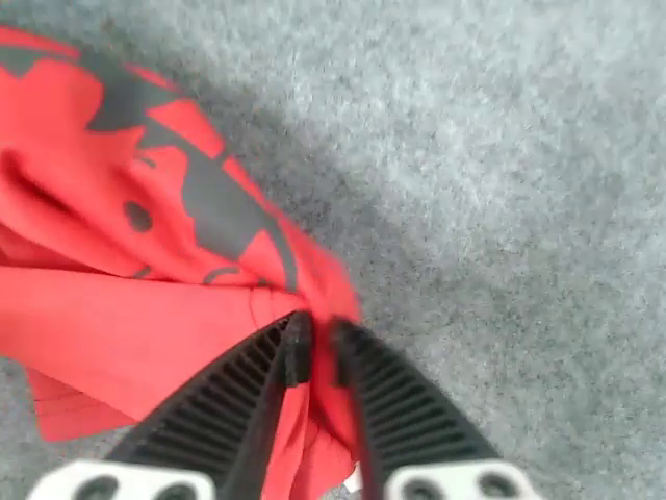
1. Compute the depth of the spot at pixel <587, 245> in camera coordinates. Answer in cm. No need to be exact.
20
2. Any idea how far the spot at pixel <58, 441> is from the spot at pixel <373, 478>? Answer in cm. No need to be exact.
17
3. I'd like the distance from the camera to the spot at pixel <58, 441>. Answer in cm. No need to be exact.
19
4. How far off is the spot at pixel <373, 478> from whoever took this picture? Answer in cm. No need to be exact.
8
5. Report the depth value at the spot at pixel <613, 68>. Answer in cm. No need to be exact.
19
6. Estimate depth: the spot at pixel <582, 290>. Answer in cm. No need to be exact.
20
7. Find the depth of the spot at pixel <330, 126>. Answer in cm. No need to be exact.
18
